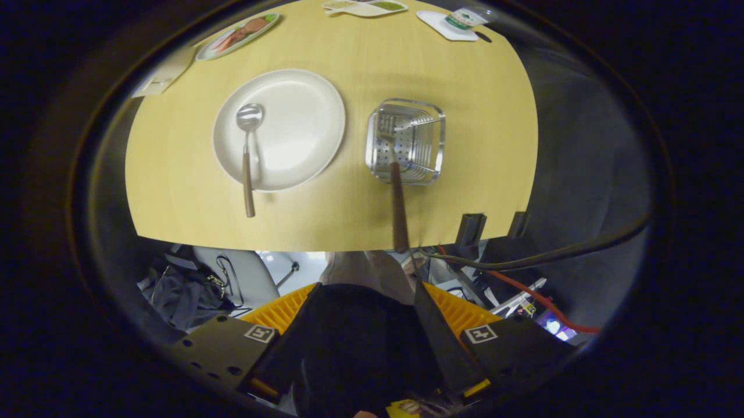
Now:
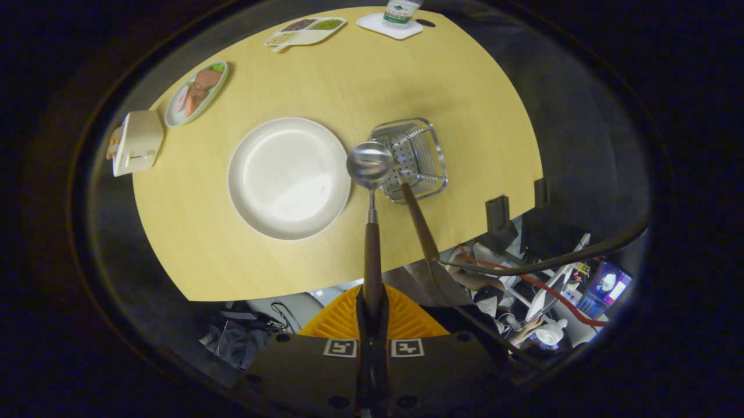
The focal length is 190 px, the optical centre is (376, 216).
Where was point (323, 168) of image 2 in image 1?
[315, 127]
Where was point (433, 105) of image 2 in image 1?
[451, 103]
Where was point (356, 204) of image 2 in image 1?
[335, 172]
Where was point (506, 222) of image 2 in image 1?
[476, 239]
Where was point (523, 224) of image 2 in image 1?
[486, 251]
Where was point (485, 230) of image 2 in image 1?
[452, 240]
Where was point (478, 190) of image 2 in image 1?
[462, 198]
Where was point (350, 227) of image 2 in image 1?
[317, 194]
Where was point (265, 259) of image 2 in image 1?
[223, 206]
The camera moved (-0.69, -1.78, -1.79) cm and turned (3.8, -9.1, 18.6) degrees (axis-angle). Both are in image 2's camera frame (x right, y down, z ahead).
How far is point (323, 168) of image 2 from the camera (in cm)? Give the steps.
Same point in image 1: (315, 127)
Lens distortion: too large to triangulate
Estimated depth ≈ 27.8 cm
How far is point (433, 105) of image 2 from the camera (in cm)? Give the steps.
Same point in image 1: (451, 103)
Lens distortion: too large to triangulate
Estimated depth ≈ 27.7 cm
